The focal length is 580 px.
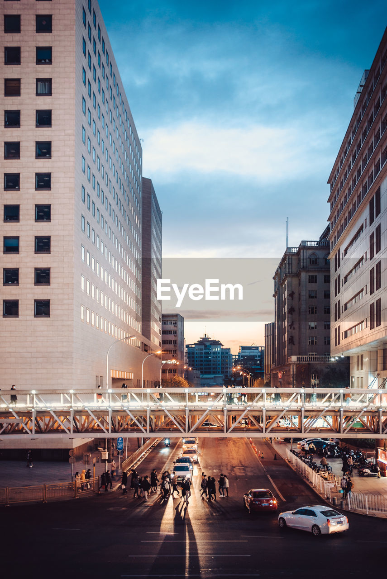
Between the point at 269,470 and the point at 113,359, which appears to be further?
the point at 113,359

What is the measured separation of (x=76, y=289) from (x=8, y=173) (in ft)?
43.1

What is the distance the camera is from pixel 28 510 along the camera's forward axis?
120ft

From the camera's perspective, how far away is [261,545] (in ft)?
89.6

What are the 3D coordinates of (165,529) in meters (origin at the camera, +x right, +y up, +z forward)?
(-1.47, -12.75, 30.67)

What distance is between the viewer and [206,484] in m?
40.2

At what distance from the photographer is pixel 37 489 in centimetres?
4019

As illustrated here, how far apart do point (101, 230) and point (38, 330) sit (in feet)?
67.0

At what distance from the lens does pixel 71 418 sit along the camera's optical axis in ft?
125

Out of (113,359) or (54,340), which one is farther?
(113,359)

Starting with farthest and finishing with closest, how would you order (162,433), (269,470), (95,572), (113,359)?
1. (113,359)
2. (269,470)
3. (162,433)
4. (95,572)

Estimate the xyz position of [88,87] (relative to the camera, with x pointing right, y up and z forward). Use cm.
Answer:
(-1163, 2252, 6412)

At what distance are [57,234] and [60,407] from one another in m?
21.4

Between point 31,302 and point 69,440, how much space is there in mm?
13483

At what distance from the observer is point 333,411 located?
38969 millimetres

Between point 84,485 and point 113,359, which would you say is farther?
point 113,359

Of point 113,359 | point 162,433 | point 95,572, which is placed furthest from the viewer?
point 113,359

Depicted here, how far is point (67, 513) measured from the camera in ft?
116

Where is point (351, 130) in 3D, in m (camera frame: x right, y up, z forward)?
(20.76, 20.97, 76.00)

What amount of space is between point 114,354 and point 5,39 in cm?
4094

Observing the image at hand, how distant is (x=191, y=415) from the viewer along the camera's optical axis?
38812 mm

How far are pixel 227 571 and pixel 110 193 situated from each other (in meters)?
62.4

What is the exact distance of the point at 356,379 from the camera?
7844 cm
